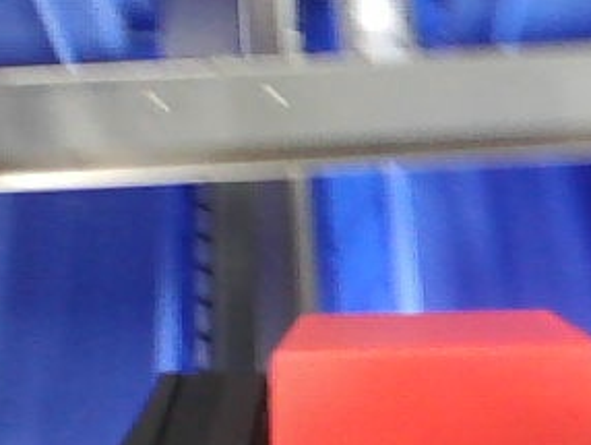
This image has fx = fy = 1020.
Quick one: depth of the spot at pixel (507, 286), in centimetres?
Approximately 98.9 centimetres.
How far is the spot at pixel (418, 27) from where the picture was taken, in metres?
Somewhere near 0.516 metres.
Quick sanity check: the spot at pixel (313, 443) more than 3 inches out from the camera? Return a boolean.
true
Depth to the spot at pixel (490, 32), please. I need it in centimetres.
I'd estimate 50.4 centimetres.
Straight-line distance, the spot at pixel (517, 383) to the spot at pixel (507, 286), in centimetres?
It comes to 90.6 centimetres.
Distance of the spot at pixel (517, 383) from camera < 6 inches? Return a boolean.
true
